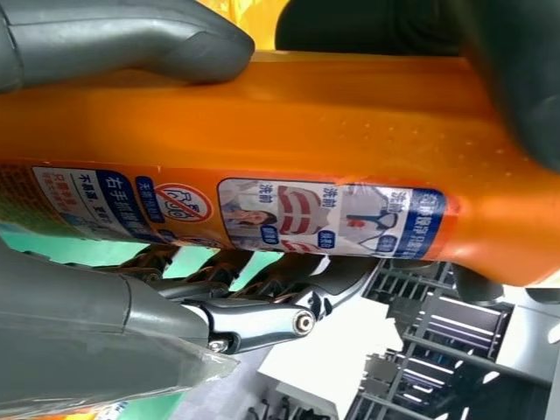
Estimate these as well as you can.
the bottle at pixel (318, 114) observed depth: 4.2 inches.
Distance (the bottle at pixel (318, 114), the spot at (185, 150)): 1.5 inches.
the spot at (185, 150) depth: 4.4 inches.
